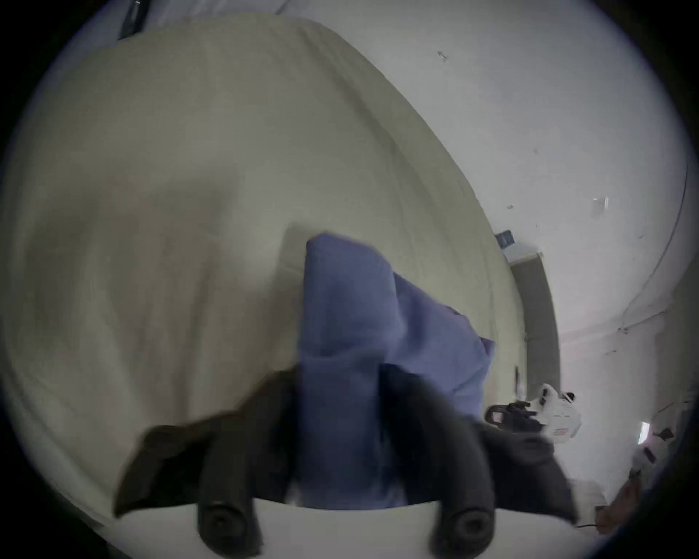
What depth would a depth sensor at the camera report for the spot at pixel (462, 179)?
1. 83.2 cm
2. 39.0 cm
1
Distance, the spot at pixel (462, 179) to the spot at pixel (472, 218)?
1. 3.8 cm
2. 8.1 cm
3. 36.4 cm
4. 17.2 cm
3
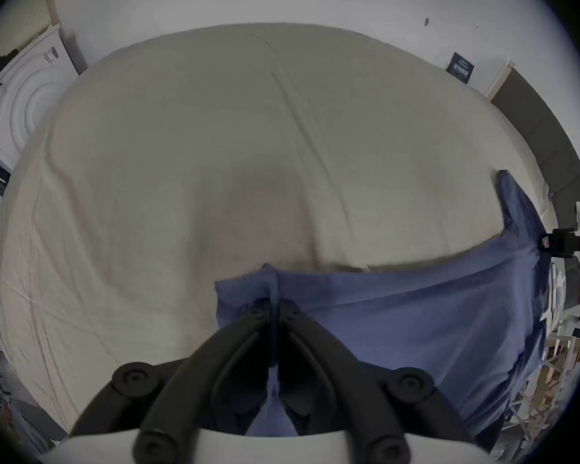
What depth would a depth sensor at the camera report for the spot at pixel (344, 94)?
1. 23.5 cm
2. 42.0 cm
1
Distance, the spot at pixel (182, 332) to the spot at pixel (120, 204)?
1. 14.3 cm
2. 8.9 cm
1
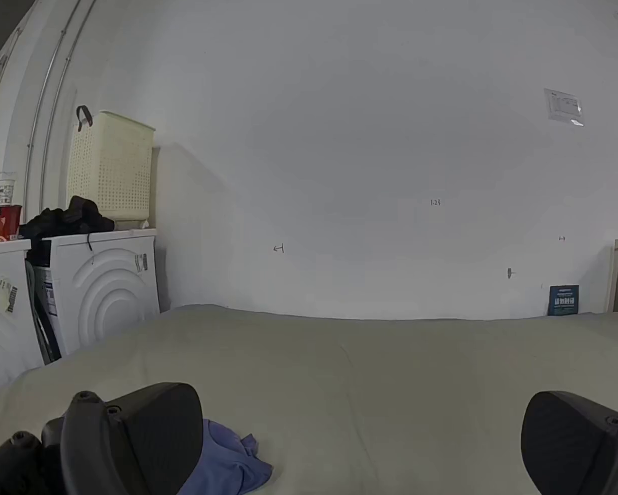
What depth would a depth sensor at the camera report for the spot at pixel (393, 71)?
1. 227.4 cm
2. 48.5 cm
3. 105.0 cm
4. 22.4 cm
3
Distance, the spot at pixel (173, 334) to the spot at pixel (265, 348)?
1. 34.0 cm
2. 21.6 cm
1
